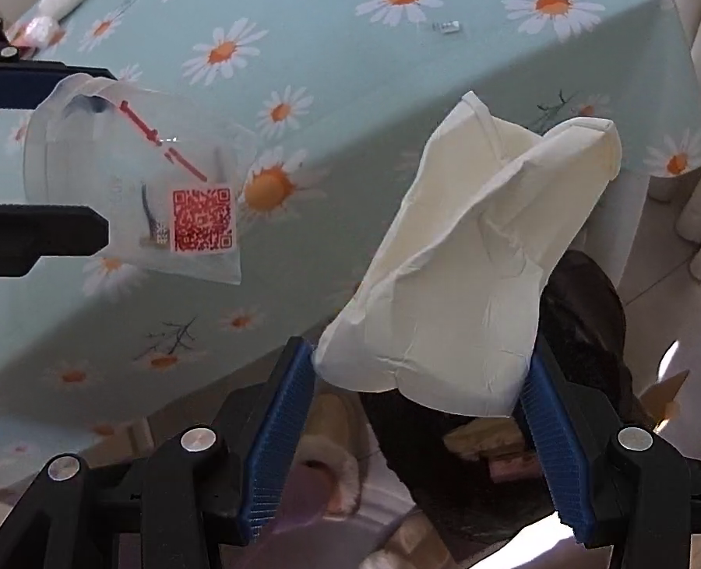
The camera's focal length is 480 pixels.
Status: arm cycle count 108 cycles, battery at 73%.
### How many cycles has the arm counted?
108 cycles

### Estimate the extra distance from the camera to the dark trash bin at <583, 325> compared with the surface at <502, 314>. Reply in plain English.
About 32.9 cm further away.

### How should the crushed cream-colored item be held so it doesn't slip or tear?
Grip it gently but steadily from both sides, since it looks thin and already creased.

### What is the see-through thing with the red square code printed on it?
It looks like a clear plastic bag or wrapper with a red QR code on it.

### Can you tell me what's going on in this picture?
A gripper holds a crushed cream-colored paper item above a dark bag of rubbish, next to a table with a daisy-patterned cloth and another gripper holding a clear plastic piece.

